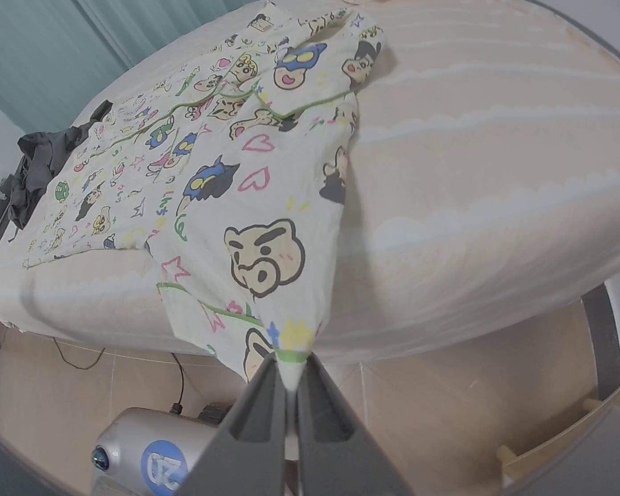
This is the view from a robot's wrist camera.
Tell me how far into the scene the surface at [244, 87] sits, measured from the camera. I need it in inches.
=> 9.4
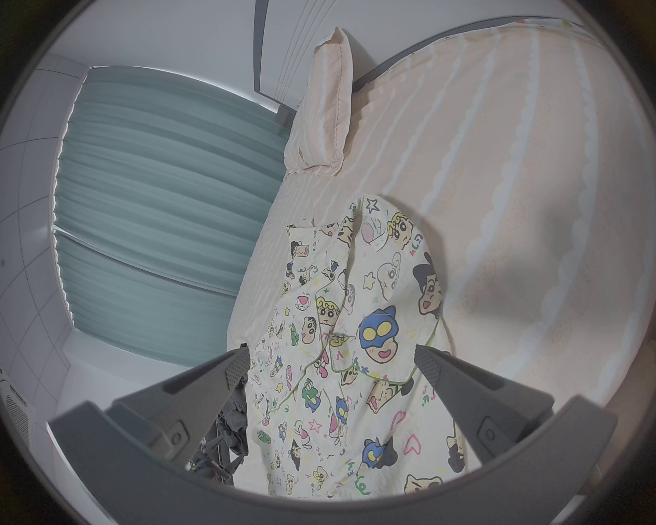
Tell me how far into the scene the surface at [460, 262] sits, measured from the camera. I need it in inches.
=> 5.4
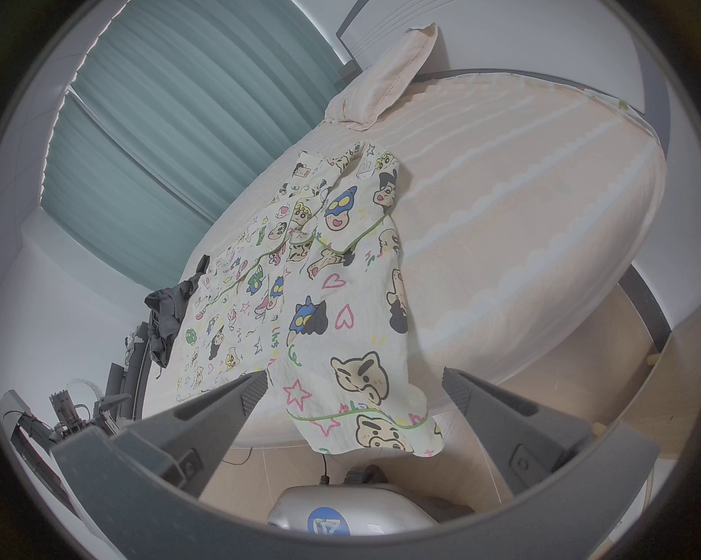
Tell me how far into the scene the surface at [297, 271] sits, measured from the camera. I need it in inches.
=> 8.9
